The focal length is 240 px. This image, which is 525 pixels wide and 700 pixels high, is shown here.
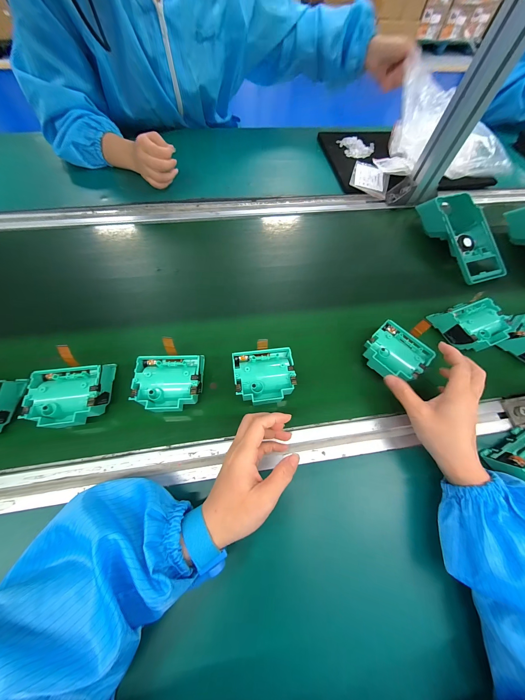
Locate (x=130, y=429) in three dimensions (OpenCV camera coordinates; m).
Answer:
(-0.192, 0.116, 0.351)

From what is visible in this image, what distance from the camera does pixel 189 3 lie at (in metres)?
0.461

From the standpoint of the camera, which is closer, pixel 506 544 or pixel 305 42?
pixel 506 544

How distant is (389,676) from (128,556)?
0.271m

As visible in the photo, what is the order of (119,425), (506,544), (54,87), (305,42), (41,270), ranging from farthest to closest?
(41,270) > (305,42) > (54,87) > (119,425) > (506,544)

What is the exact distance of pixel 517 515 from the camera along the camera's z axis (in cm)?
21.0

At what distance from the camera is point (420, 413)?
0.260 meters

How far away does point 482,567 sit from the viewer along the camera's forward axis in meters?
0.200

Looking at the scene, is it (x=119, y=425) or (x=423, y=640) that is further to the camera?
(x=119, y=425)

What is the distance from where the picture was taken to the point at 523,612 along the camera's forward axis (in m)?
0.183

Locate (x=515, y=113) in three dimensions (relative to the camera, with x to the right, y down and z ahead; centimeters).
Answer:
(68.7, -64.2, 65.6)

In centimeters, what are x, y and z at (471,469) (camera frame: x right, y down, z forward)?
(20.1, 11.5, 23.3)

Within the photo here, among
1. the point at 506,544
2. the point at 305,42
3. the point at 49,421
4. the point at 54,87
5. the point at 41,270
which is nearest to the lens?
the point at 506,544

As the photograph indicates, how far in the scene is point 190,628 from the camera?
0.238 metres

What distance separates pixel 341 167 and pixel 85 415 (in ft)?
2.163

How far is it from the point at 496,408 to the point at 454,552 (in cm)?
20.4

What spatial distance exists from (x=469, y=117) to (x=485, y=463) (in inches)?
20.29

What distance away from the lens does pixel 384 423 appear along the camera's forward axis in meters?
0.308

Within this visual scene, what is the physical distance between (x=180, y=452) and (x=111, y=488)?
0.071m

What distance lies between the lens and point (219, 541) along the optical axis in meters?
0.208

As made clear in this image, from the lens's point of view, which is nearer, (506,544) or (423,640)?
(506,544)

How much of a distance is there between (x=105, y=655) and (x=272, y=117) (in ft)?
3.515

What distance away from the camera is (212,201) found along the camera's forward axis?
0.491 meters
